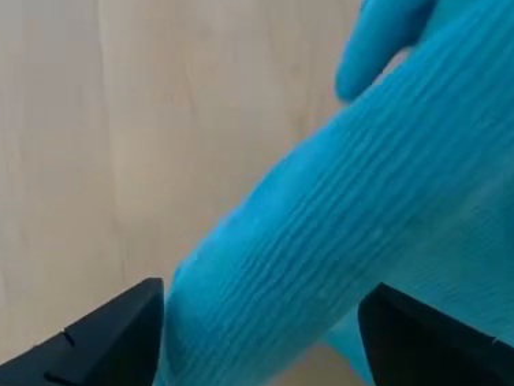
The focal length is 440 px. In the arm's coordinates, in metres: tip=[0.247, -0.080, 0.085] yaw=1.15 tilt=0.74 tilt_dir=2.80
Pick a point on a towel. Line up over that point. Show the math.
Towel: pixel (383, 236)
Where the gripper would land: (263, 303)
Error right in the picture ≈ 0.022 m
Error up in the picture ≈ 0.004 m
Picture right, in the arm's axes = (cos(yaw), sin(yaw)) = (cos(1.15), sin(1.15)) = (0.408, 0.913)
Picture up, in the arm's axes = (-sin(yaw), cos(yaw)) = (-0.913, 0.408)
Move = error right * picture right + error up * picture up = 0.022 * (0.408, 0.913) + 0.004 * (-0.913, 0.408) = (0.005, 0.022) m
Goal = tip + move = (0.247, -0.080) + (0.005, 0.022) = (0.252, -0.058) m
Distance to move = sqrt(0.005^2 + 0.022^2) = 0.023 m
Lined up before moving (within 0.02 m)? 0.023 >= 0.02, so no
